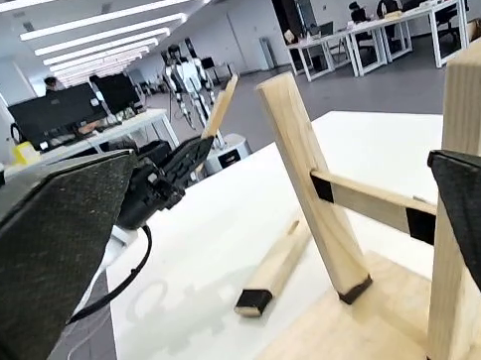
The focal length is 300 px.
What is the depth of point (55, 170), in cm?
6.9
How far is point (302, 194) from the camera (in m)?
0.267
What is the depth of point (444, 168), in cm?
8.8
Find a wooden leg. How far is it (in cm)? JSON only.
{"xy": [295, 139], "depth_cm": 26.1}
